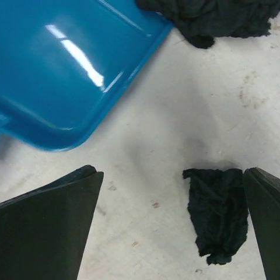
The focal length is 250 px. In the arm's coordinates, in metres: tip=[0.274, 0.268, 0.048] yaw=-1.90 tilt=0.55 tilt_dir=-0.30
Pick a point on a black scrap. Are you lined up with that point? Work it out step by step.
Black scrap: at (218, 213)
Where the gripper would land: (172, 148)
Offset right in the image ≈ 0.035 m
Offset up in the image ≈ -0.048 m
Image right, in the arm's axes = (cos(yaw), sin(yaw)) = (cos(-1.90), sin(-1.90)) = (-0.323, -0.946)
Image up, in the arm's axes = (-sin(yaw), cos(yaw)) = (0.946, -0.323)
Move = offset right * image right + offset up * image up = 0.035 * (-0.323, -0.946) + (-0.048) * (0.946, -0.323) = (-0.057, -0.018) m
Goal = tip + move = (0.274, 0.268) + (-0.057, -0.018) = (0.217, 0.250) m
Distance to move = sqrt((-0.057)^2 + (-0.018)^2) = 0.060 m
Lined up (within 0.02 m)? 0.060 >= 0.02, so no
